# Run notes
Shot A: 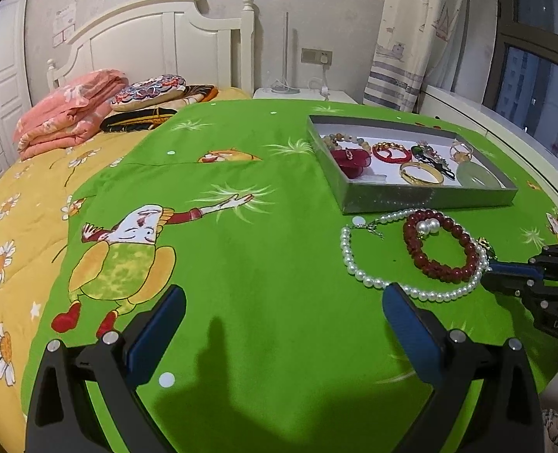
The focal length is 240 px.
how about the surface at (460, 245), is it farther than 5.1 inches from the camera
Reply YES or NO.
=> YES
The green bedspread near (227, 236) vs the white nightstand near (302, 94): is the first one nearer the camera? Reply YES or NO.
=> YES
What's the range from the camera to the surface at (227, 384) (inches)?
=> Estimated at 4.3 inches.
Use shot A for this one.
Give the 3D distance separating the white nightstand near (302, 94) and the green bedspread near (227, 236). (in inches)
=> My estimate is 45.0 inches.
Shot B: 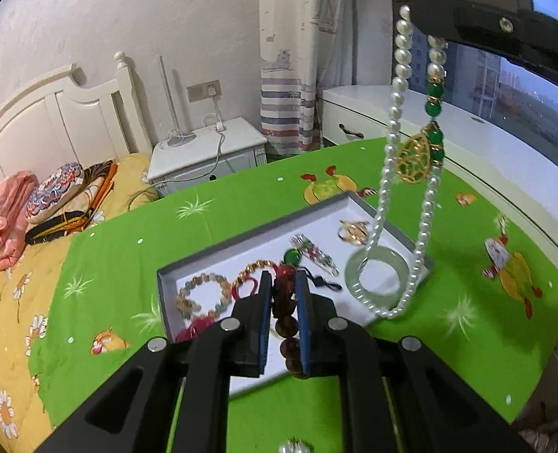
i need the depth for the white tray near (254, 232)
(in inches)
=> Its depth is about 12.0 inches.
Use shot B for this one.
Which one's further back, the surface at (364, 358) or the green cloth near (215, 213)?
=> The green cloth near (215, 213) is the farther one.
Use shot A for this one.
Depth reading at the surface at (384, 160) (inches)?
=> Roughly 10.8 inches from the viewpoint.
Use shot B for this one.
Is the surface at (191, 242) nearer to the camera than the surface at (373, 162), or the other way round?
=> the surface at (191, 242)
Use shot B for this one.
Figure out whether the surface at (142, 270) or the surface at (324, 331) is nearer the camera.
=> The surface at (324, 331).
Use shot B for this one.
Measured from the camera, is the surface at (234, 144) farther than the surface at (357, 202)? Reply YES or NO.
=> YES
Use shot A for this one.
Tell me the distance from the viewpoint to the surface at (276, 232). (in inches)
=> Roughly 7.5 inches.
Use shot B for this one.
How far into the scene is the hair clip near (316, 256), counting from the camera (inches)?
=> Depth: 11.6 inches.
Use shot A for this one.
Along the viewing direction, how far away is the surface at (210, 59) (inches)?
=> Approximately 41.5 inches.
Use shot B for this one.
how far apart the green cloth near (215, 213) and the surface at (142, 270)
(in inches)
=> Roughly 6.0 inches.
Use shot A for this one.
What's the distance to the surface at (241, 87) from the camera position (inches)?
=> Around 46.5 inches.
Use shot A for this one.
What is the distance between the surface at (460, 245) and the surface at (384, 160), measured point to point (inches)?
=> About 5.7 inches apart.
